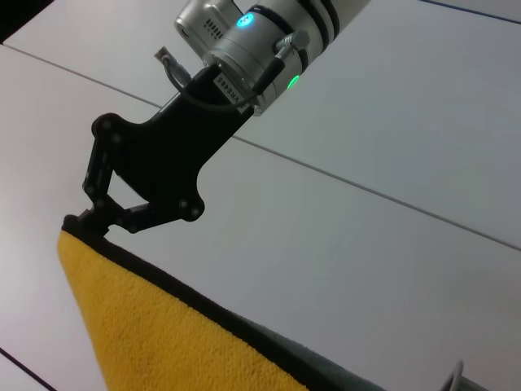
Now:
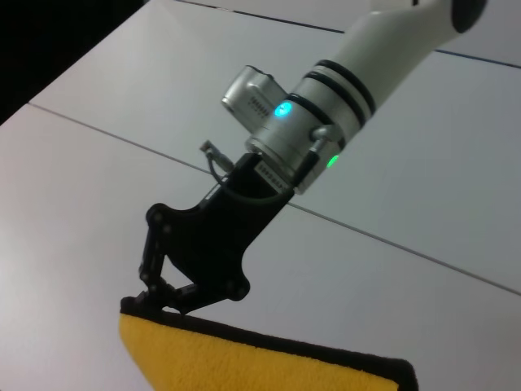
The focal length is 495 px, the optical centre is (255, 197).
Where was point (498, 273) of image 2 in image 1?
[462, 212]
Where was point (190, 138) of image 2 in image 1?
[159, 81]
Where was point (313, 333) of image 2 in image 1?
[283, 271]
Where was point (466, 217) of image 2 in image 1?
[434, 158]
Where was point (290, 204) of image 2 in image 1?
[261, 147]
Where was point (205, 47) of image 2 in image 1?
out of view
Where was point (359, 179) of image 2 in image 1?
[330, 122]
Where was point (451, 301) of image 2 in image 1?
[416, 239]
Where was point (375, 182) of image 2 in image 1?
[346, 125]
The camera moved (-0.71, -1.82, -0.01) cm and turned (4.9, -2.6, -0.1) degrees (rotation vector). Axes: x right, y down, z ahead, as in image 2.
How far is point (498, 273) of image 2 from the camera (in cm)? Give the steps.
In image 1: (462, 212)
Lens distortion: small
Corrected for the turn = (462, 212) rotated by (-4.9, 2.6, 0.1) degrees = (490, 256)
Disparity in y = 256 - 273 = -17 px
Pixels from centre = 256 - 197 = 59 px
Depth = (focal length × move down - pixels from centre × move ahead) / disparity = (495 × (-1.82) - 59 × (-0.01)) / (-17) = (-900.9 - (-0.59)) / (-17) = -900.31 / (-17) = 53.0 cm
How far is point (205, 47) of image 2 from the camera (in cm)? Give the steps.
In image 1: out of view, so can't triangulate
Depth by eye ≈ 85.4 cm
